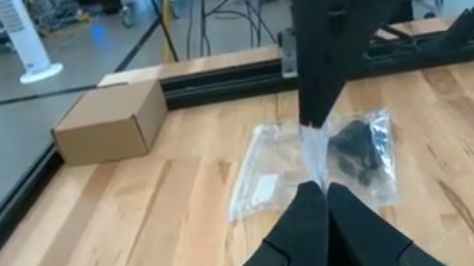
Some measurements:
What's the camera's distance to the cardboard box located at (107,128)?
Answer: 51.8 cm
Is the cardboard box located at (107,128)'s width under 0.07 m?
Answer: no
